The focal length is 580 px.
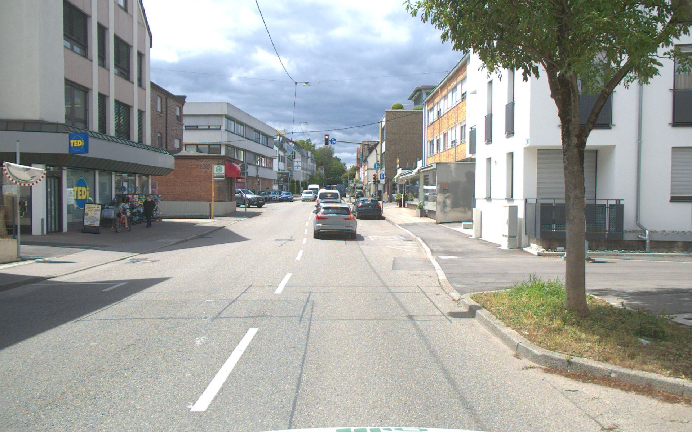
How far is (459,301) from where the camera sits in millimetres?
9490

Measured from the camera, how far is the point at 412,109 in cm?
7267

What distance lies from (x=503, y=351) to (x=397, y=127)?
2624 inches

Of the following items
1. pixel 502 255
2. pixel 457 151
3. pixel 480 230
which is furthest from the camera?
pixel 457 151

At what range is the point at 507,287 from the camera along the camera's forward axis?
32.0 ft

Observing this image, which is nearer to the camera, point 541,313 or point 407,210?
point 541,313

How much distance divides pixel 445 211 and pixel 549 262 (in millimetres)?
18565

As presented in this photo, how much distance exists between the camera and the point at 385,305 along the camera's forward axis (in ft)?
30.1

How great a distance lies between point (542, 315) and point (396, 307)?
229 cm

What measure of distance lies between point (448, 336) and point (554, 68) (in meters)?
3.91

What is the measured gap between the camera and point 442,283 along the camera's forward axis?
11.6 meters

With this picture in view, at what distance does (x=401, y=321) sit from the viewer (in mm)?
7920

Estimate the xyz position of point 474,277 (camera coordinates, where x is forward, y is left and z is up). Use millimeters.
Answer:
(12688, -2689, -1339)

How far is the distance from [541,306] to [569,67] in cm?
316

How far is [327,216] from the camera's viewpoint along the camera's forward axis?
24.1 meters

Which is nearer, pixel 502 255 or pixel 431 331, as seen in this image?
pixel 431 331

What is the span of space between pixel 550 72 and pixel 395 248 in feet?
42.9

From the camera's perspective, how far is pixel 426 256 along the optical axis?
18104 mm

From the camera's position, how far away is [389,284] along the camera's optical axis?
11.6 meters

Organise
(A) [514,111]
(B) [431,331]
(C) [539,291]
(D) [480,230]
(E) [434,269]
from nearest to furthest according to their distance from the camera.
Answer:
(B) [431,331] < (C) [539,291] < (E) [434,269] < (A) [514,111] < (D) [480,230]

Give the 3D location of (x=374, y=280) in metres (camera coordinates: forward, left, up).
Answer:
(12.34, -0.49, -1.38)

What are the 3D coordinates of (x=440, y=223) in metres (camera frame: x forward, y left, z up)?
(34.25, -5.26, -0.60)

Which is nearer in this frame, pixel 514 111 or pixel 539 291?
pixel 539 291
